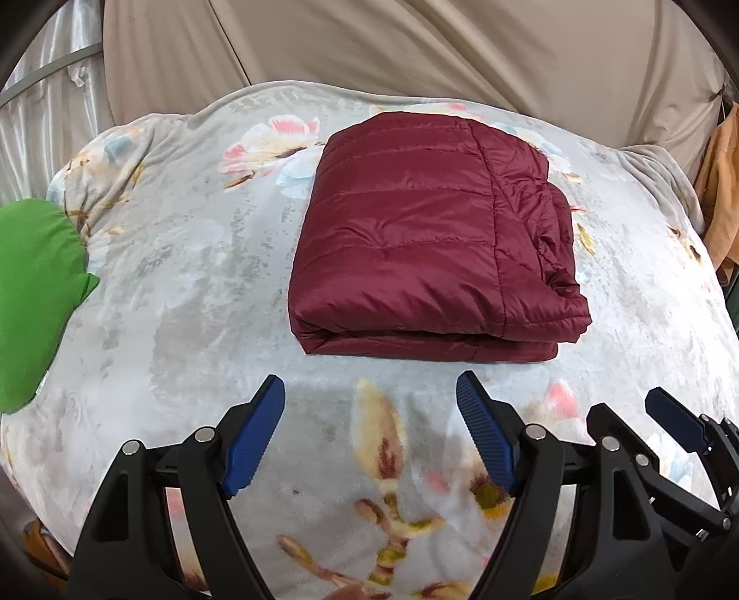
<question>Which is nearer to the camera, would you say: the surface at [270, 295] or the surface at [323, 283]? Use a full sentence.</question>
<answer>Weighing the surface at [270, 295] against the surface at [323, 283] for camera distance, the nearer is the surface at [323, 283].</answer>
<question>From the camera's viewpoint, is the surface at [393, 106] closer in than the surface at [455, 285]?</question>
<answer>nope</answer>
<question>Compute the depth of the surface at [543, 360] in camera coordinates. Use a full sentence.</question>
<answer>Seen from the camera, the surface at [543, 360] lies at a depth of 8.0 inches.</answer>
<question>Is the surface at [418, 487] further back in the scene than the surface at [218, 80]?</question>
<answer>nope</answer>
